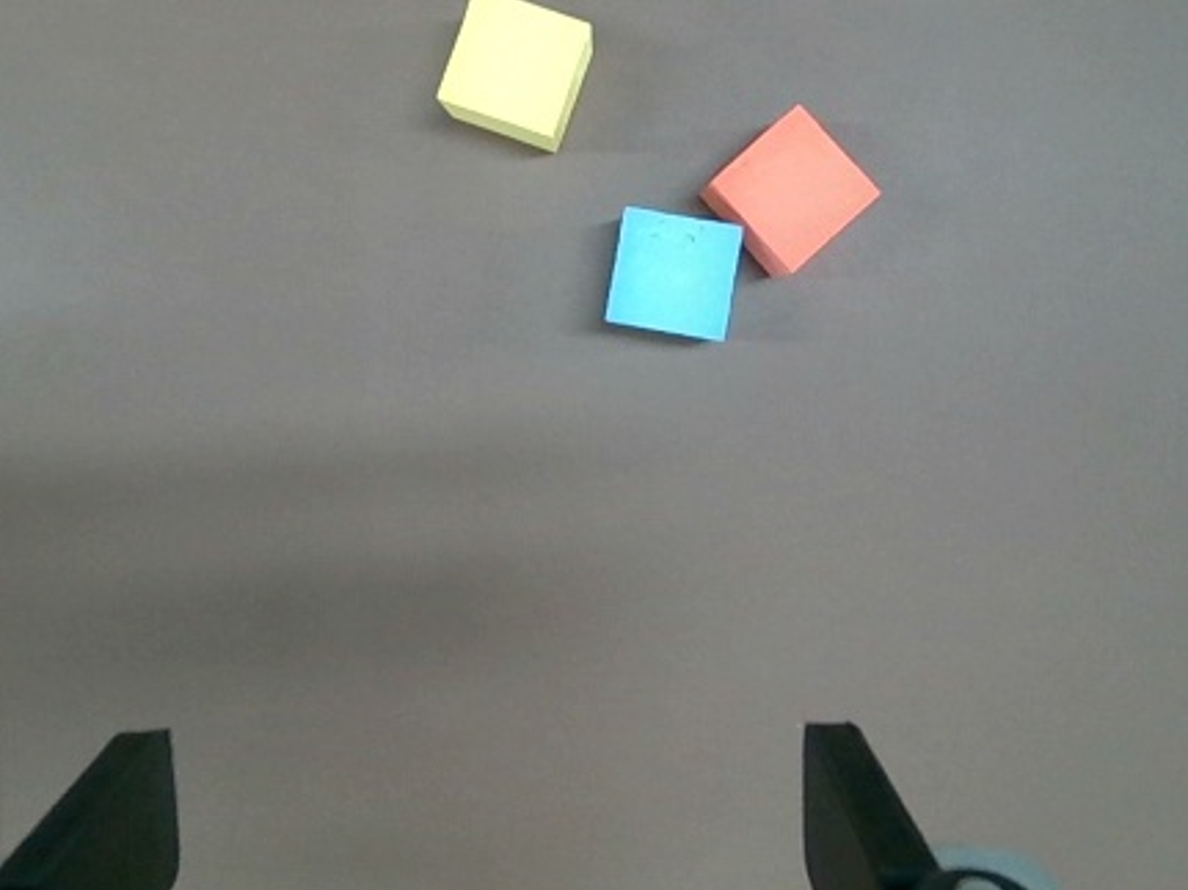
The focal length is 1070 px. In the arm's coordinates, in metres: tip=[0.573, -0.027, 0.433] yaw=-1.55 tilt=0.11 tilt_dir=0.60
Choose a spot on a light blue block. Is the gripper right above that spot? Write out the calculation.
Light blue block: at (673, 276)
Going straight down, the gripper lands at: (580, 440)
Error right in the picture ≈ 0.051 m
Error up in the picture ≈ 0.088 m
Picture right, in the arm's axes = (cos(yaw), sin(yaw)) = (cos(-1.55), sin(-1.55)) = (0.021, -1.000)
Picture up, in the arm's axes = (-sin(yaw), cos(yaw)) = (1.000, 0.021)
Move = error right × picture right + error up × picture up = 0.051 × (0.021, -1.000) + 0.088 × (1.000, 0.021) = (0.089, -0.049) m
New position = tip + move = (0.573, -0.027) + (0.089, -0.049) = (0.662, -0.076) m
Distance to move = √(0.089² + (-0.049)²) = 0.102 m
Lined up (within 0.02 m)? 0.102 ≥ 0.02, so no
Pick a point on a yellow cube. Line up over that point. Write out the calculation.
Yellow cube: at (519, 56)
Going straight down, the gripper lands at: (580, 440)
Error right in the picture ≈ -0.025 m
Error up in the picture ≈ 0.200 m
Picture right, in the arm's axes = (cos(yaw), sin(yaw)) = (cos(-1.55), sin(-1.55)) = (0.021, -1.000)
Picture up, in the arm's axes = (-sin(yaw), cos(yaw)) = (1.000, 0.021)
Move = error right × picture right + error up × picture up = -0.025 × (0.021, -1.000) + 0.200 × (1.000, 0.021) = (0.199, 0.029) m
New position = tip + move = (0.573, -0.027) + (0.199, 0.029) = (0.772, 0.002) m
Distance to move = √(0.199² + 0.029²) = 0.201 m
Already lined up (within 0.02 m)? 0.201 ≥ 0.02, so no
